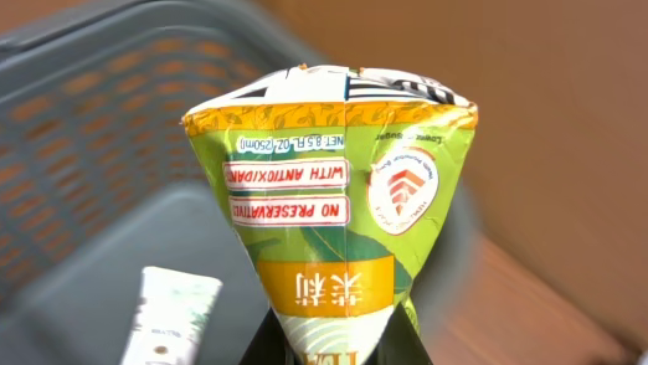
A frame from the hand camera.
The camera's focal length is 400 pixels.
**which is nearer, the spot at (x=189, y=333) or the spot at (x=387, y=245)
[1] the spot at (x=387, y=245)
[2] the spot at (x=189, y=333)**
[1] the spot at (x=387, y=245)

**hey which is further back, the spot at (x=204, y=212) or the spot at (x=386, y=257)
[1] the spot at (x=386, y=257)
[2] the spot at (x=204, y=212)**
[2] the spot at (x=204, y=212)

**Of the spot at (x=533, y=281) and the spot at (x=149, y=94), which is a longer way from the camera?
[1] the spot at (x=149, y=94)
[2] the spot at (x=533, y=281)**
[2] the spot at (x=533, y=281)

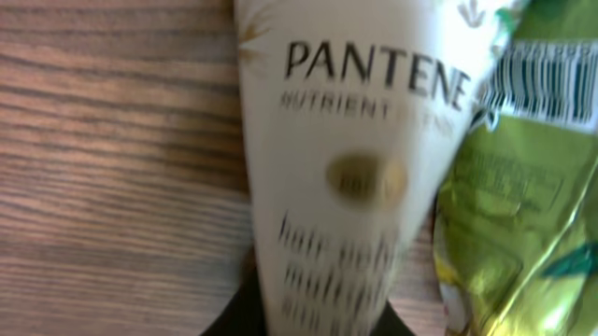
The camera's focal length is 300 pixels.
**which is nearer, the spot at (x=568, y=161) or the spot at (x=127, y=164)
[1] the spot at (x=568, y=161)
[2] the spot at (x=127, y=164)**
[1] the spot at (x=568, y=161)

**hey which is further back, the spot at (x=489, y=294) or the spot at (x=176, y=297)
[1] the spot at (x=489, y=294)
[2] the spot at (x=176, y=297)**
[2] the spot at (x=176, y=297)

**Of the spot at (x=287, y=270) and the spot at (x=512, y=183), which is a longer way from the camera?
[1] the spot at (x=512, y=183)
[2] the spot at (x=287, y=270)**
[1] the spot at (x=512, y=183)

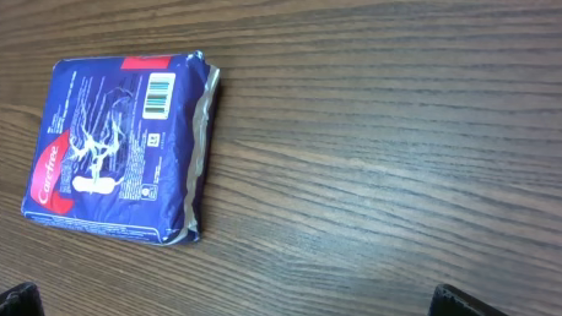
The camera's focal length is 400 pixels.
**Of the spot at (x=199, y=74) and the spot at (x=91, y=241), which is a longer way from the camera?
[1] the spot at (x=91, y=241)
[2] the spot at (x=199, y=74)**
[1] the spot at (x=91, y=241)

